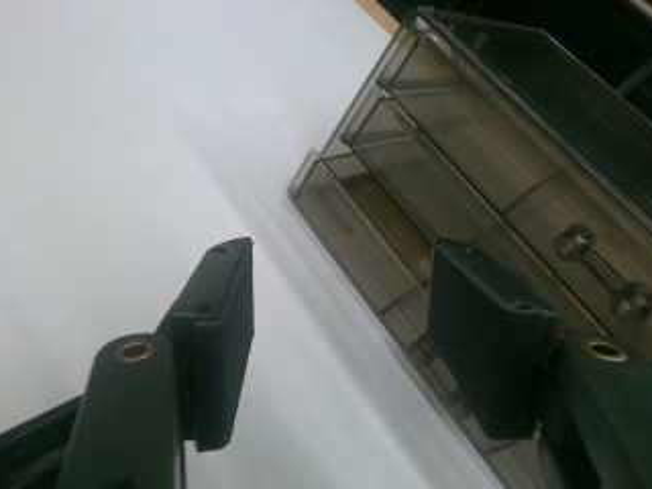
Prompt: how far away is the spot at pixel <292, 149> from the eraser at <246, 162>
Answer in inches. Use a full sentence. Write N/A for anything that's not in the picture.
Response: N/A

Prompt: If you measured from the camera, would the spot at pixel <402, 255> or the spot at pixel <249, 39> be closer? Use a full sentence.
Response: Between the spot at pixel <402, 255> and the spot at pixel <249, 39>, the one closer to the camera is the spot at pixel <402, 255>.

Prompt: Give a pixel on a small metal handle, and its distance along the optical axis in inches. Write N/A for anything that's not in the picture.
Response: <602, 269>, 6.0 inches

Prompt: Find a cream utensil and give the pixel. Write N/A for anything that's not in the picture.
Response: N/A

